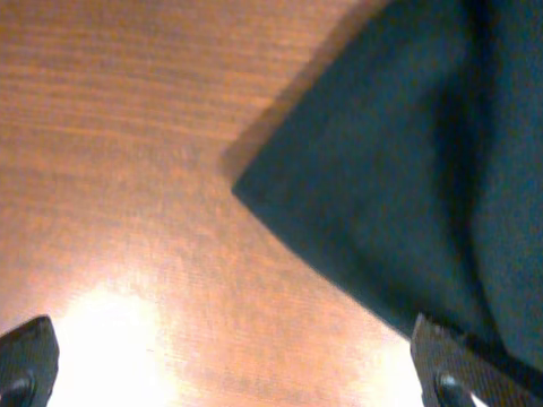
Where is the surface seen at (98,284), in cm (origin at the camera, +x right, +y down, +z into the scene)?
(-10.3, 4.8, 21.0)

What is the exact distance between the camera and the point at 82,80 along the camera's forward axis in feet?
0.609

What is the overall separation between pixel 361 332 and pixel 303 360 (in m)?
0.036

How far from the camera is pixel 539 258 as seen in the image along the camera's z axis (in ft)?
0.599

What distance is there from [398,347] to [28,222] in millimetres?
221

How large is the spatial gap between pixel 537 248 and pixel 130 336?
22.0cm

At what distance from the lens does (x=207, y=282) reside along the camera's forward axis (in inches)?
7.96

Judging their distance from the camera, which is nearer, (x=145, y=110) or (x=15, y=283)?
(x=145, y=110)

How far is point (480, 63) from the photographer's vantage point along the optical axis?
165mm

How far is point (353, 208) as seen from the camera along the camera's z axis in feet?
0.609

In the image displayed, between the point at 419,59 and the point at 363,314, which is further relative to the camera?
the point at 363,314

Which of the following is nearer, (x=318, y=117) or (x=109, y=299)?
(x=318, y=117)

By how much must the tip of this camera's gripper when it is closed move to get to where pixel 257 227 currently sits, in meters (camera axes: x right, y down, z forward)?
(0.002, -0.021, 0.098)

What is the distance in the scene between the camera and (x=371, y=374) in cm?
20.4

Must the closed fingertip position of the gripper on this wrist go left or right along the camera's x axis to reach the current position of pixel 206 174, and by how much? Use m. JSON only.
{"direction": "left", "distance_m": 0.024}

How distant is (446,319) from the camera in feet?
0.631

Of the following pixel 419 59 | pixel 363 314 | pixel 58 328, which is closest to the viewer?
pixel 419 59

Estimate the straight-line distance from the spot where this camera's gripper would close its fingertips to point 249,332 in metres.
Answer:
0.118

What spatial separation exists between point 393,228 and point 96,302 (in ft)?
0.569

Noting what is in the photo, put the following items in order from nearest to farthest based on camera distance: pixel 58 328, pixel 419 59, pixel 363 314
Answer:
pixel 419 59
pixel 363 314
pixel 58 328

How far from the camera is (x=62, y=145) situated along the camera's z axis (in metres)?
0.194

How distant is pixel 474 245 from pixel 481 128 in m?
0.055

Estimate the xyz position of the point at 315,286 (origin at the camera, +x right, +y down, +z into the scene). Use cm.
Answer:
(2.2, 4.4, 19.6)

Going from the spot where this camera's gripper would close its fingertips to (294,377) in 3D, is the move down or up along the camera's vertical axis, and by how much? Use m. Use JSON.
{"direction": "down", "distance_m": 0.064}

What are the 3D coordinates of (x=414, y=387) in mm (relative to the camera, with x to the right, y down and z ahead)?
(76, 98, 203)

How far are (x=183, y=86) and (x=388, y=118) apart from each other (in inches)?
3.93

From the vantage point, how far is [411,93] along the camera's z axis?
171 mm
